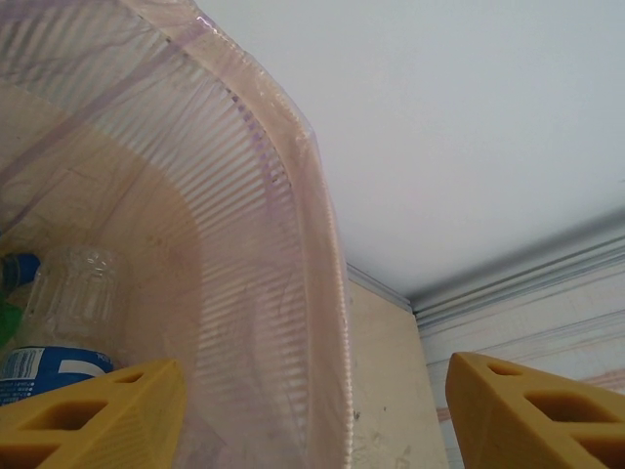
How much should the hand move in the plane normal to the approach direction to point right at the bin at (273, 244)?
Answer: 0.02 meters left, then 0.04 meters down
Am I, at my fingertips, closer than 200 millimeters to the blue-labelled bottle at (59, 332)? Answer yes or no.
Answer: No
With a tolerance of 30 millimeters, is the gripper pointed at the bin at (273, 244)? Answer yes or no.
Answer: No
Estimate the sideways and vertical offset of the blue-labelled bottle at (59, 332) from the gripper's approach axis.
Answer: 0.18 meters left, then 0.11 meters down
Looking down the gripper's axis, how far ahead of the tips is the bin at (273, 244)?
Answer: 0.13 meters
